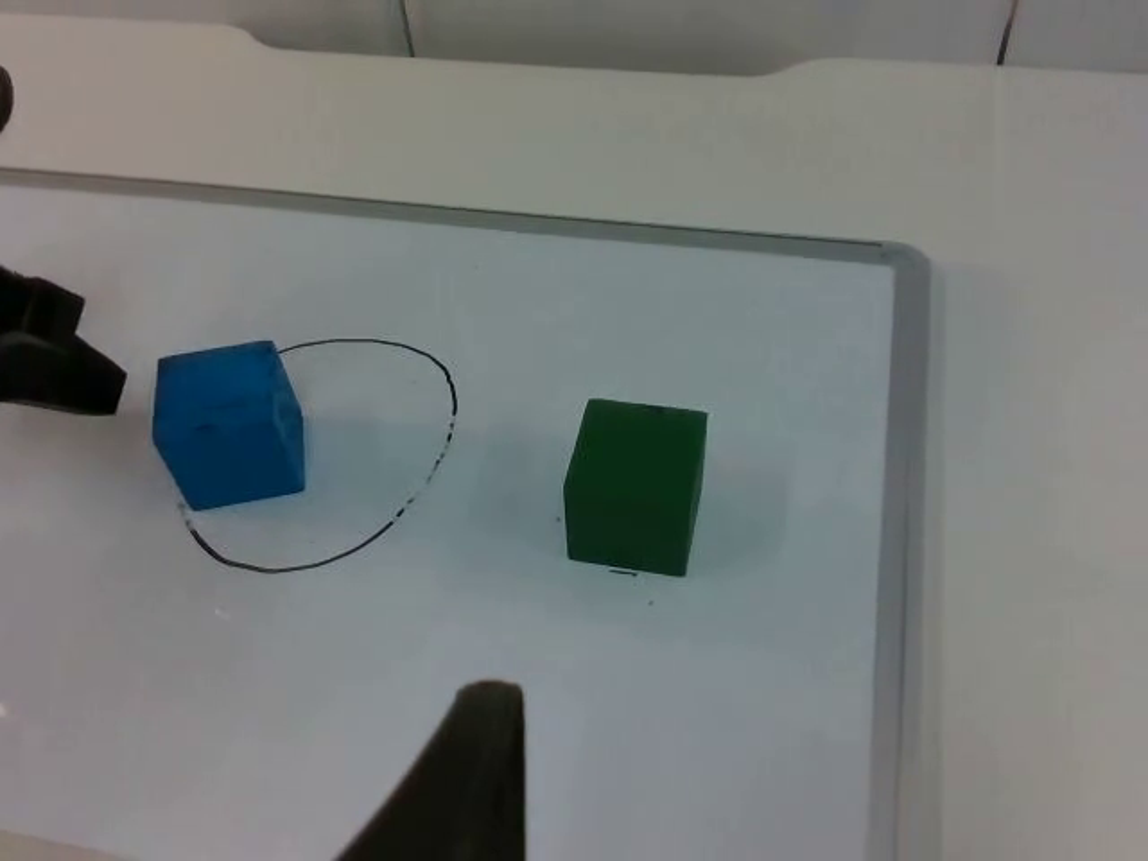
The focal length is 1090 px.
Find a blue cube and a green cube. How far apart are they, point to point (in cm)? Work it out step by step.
Blue cube: pixel (226, 426), depth: about 44.3 cm
Green cube: pixel (637, 487), depth: about 40.8 cm
Gap across the image: about 16.5 cm
Depth gap = 44.3 - 40.8 = 3.5 cm
Total distance = sqrt(gap across the image^2 + depth gap^2) = sqrt(16.5^2 + 3.5^2) = 16.9 cm
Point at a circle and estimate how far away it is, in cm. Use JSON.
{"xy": [440, 404], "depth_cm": 51.4}
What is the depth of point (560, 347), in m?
0.54
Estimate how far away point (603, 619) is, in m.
0.43
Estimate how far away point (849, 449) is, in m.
0.48
